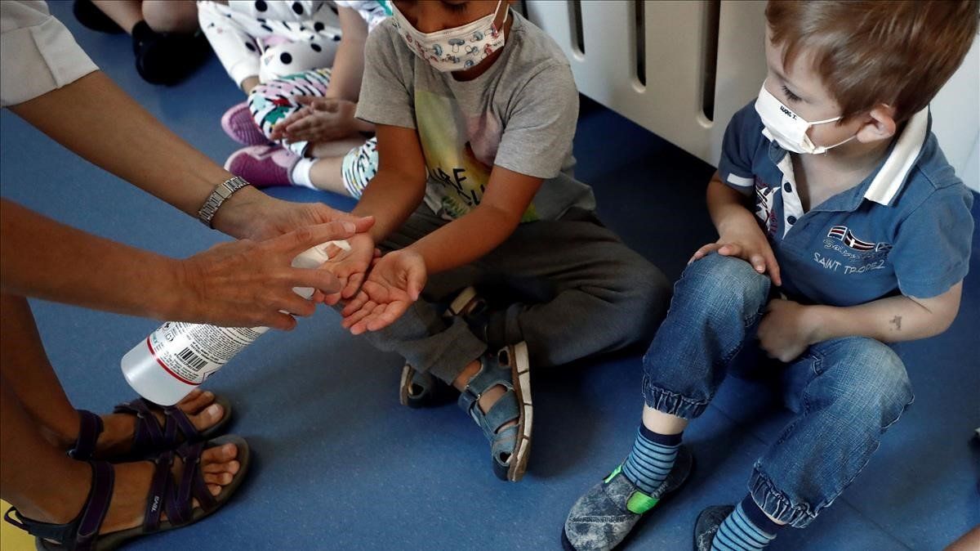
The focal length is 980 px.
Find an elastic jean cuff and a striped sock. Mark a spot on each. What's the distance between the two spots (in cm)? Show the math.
Elastic jean cuff: at (779, 502), depth: about 100.6 cm
Striped sock: at (651, 459), depth: about 112.7 cm
Offset across the image: about 11.4 cm
Depth offset = 112.7 - 100.6 = 12.1 cm
Straight-line distance = sqrt(offset across the image^2 + depth offset^2) = sqrt(11.4^2 + 12.1^2) = 16.6 cm
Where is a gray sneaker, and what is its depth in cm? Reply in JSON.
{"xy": [617, 507], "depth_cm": 114.0}
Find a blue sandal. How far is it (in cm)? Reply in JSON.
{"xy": [504, 409], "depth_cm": 123.6}
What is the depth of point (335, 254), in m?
1.118
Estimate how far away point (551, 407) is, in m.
1.303
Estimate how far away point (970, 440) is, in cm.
117.1
